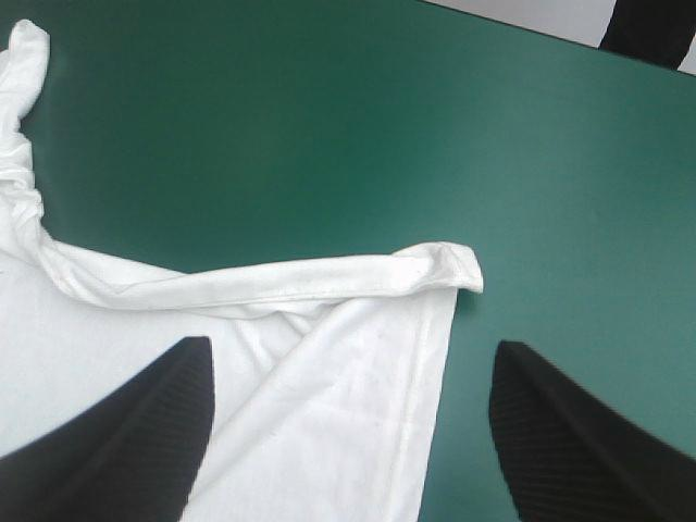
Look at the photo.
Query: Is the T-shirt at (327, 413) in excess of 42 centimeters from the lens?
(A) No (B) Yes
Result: (A) No
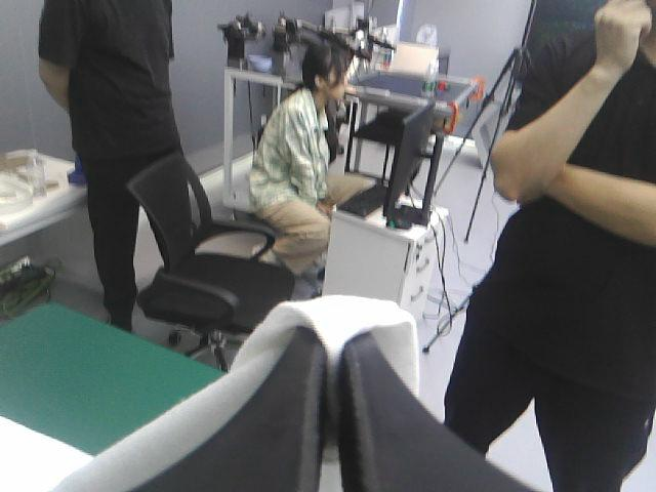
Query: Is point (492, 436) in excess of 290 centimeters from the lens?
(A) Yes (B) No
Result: (B) No
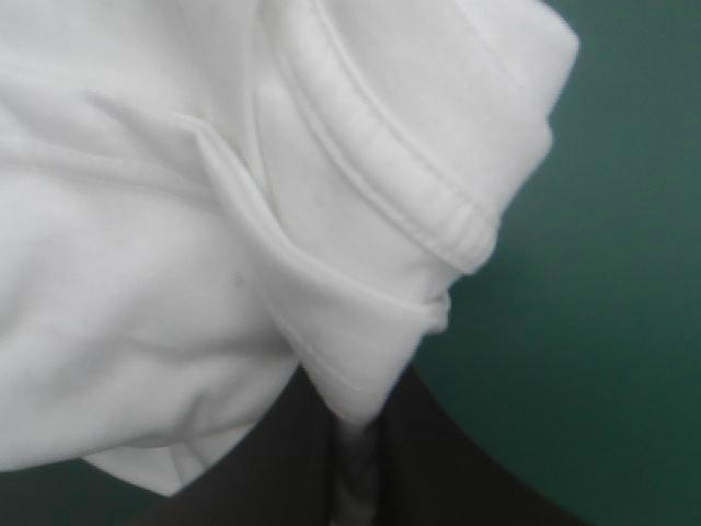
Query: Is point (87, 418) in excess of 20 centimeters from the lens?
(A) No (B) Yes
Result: (A) No
